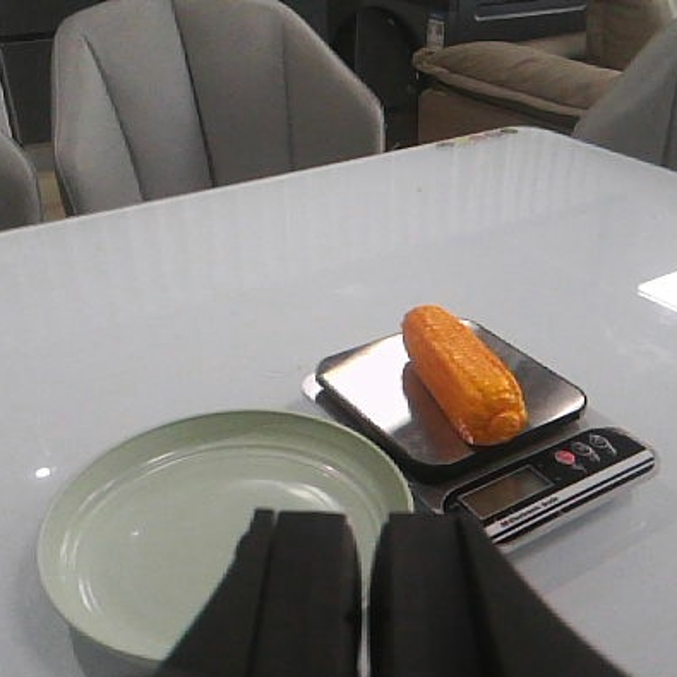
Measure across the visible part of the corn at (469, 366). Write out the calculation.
True size ≈ 4.4 cm
Opposite edges: (432, 394), (492, 351)
Apparent size = √((492 - 432)² + (394 - 351)²) = 74 px
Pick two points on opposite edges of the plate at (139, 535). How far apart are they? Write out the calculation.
True size ≈ 19.4 cm
Opposite edges: (46, 586), (386, 456)
Apparent size = √((386 - 46)² + (586 - 456)²) = 364 px
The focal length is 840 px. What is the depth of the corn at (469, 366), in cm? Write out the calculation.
Depth = focal length × true size / apparent size = 840 × 4.4 / 74 = 49.9 cm
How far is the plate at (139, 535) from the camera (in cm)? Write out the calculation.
Depth = focal length × true size / apparent size = 840 × 19.4 / 364 = 44.8 cm
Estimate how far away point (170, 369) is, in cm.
63.7
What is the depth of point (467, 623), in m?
0.090
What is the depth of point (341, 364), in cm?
56.8
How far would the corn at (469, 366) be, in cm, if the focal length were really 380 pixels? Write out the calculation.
Depth = focal length × true size / apparent size = 380 × 4.4 / 74 = 22.6 cm
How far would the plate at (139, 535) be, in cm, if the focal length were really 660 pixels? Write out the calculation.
Depth = focal length × true size / apparent size = 660 × 19.4 / 364 = 35.2 cm
